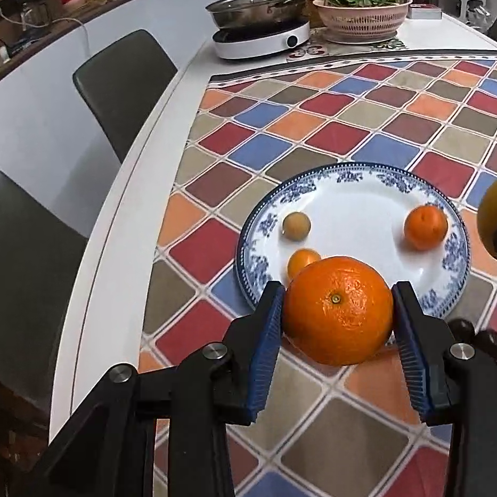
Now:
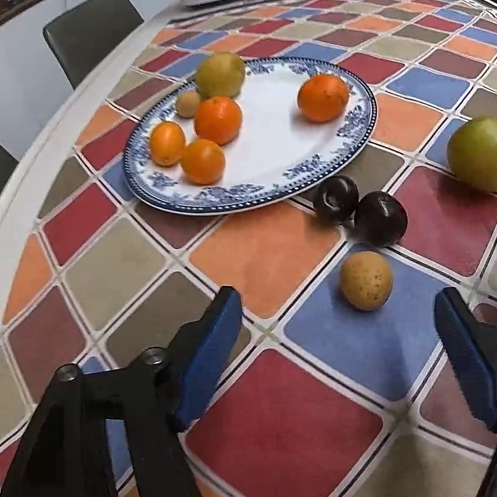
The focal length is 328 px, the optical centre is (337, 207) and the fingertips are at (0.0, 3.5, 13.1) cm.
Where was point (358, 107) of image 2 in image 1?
[453, 235]
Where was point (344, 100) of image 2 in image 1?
[445, 231]
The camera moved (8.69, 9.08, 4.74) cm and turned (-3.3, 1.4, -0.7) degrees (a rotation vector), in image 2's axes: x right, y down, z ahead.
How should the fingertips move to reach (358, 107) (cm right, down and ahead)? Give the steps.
Match in image 1: (453, 235)
Lens distortion: small
Without the rotation = (453, 235) rotated by (3.3, -1.4, 0.7) degrees = (443, 217)
Disparity in y = 217 - 107 = 110 px
Pixels from centre = 217 - 207 = 10 px
Depth = (focal length · move down - pixels from centre · move ahead) / disparity = (328 · 9.08 - 10 · 4.74) / 110 = (2978.24 - 47.4) / 110 = 2930.84 / 110 = 26.6 cm
Right of the camera ≈ 1.7 cm
Down from the camera ≈ -8.4 cm
Offset = (right, down, depth) - fingertips = (1.7, -8.4, 26.6) - (0.0, 3.5, 13.1) = (1.7, -11.9, 13.5) cm
If I closed now, would that point be between the fingertips? no
